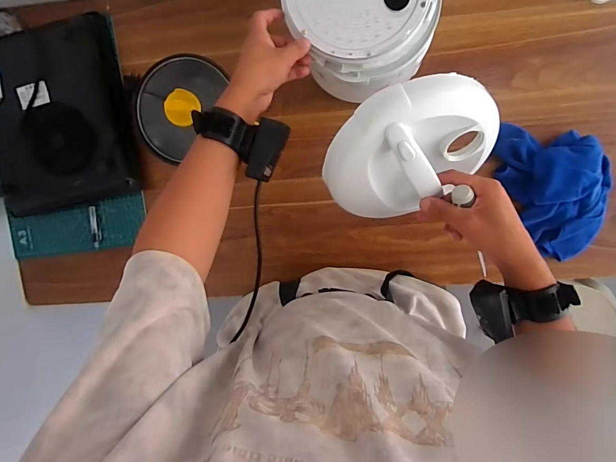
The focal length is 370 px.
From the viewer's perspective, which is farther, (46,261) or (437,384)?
(46,261)

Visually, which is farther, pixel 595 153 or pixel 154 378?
pixel 595 153

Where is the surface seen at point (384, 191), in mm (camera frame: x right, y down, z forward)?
(90, -47, 419)

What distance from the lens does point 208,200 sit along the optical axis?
15.70 inches

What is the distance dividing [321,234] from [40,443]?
1.754 feet

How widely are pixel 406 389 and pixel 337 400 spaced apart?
6.2 cm

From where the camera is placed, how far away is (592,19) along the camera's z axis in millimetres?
602

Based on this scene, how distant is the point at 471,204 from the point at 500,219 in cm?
3.3

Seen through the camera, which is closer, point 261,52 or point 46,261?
point 261,52

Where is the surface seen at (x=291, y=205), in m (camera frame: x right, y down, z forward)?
(-0.031, -0.052, 0.724)

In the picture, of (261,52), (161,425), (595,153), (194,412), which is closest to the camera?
(161,425)

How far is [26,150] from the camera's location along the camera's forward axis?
0.722 metres

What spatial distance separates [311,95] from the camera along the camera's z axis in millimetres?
717

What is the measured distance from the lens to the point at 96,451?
0.240 m

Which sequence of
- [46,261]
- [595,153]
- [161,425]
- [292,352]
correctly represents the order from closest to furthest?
1. [161,425]
2. [292,352]
3. [595,153]
4. [46,261]

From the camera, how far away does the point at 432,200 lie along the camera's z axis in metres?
0.406

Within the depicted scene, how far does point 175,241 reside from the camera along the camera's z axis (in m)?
0.377

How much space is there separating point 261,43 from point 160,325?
1.091 ft

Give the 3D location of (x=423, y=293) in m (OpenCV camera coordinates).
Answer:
(0.208, 0.112, 0.648)

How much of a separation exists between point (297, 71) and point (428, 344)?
0.382 m

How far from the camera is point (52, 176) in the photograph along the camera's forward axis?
738 millimetres

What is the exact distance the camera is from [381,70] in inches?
19.31

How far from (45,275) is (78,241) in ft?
0.371
